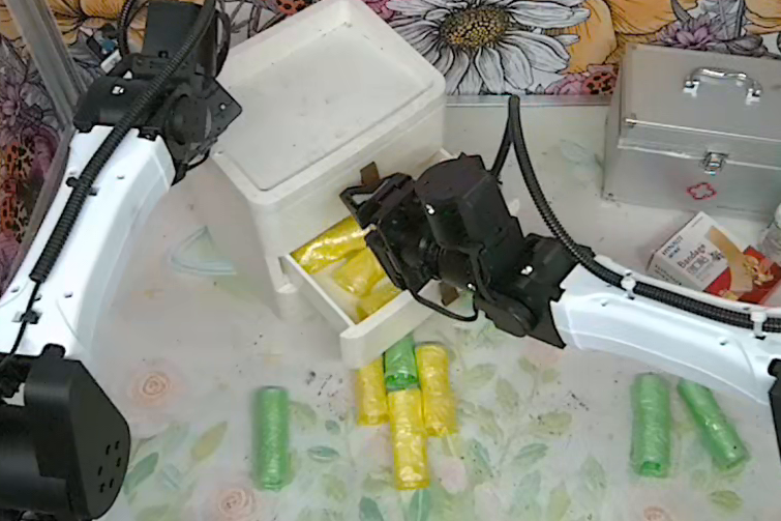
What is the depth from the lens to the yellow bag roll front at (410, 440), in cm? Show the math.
Edges: (406, 389), (414, 491)
Real span ≈ 10.9 cm
Span in the image = sqrt((414 - 406)^2 + (491 - 389)^2) = 102 px
Focal length ≈ 790 px
Depth = focal length * real span / span in the image = 790 * 10.9 / 102 = 84.4 cm
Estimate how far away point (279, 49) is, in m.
0.94
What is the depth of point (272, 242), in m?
0.85
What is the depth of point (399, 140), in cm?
88.7
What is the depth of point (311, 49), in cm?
96.0
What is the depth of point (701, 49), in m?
1.22
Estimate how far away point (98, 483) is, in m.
0.49
